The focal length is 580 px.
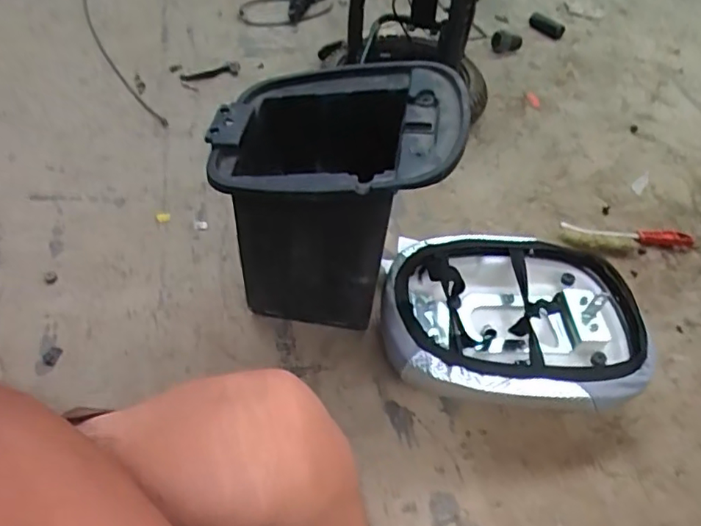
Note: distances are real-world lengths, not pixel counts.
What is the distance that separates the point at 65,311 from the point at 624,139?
3.615ft

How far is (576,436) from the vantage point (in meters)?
0.785

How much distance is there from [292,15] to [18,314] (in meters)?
0.837

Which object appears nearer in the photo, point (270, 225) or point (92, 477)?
point (92, 477)

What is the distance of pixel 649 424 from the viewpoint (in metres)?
0.804

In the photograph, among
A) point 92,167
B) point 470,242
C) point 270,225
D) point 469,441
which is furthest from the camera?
point 92,167

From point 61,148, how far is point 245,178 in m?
0.552

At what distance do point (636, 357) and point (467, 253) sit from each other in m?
0.265

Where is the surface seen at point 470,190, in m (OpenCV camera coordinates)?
(0.219, -0.132, 1.065)

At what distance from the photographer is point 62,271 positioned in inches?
35.61

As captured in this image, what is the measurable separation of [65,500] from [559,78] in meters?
1.316

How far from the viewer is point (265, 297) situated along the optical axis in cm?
85.0

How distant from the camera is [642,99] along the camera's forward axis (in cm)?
130.4

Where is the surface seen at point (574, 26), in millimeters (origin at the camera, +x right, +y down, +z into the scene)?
(569, -603, 1484)

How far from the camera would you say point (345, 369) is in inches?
33.38

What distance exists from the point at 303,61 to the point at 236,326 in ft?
2.138

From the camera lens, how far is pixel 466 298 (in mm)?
858

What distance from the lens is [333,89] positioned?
0.763 meters

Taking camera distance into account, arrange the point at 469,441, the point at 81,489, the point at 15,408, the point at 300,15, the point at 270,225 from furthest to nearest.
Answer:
the point at 300,15 → the point at 469,441 → the point at 270,225 → the point at 15,408 → the point at 81,489

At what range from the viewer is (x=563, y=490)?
29.31 inches

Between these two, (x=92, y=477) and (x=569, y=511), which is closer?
(x=92, y=477)

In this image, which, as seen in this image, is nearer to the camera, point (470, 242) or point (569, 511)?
point (569, 511)

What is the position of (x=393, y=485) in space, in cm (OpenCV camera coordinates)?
(5.4, 27.9, 73.1)
